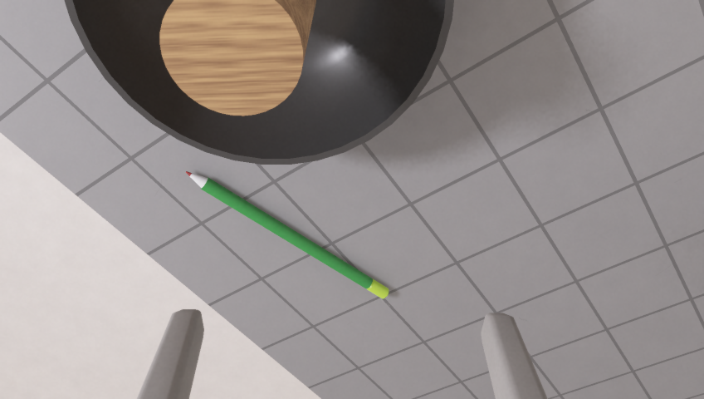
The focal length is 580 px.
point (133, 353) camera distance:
141.3 cm
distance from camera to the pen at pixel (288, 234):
31.9 cm
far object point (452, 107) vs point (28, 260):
Point (28, 260)
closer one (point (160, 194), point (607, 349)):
Point (160, 194)
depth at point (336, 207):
31.4 cm
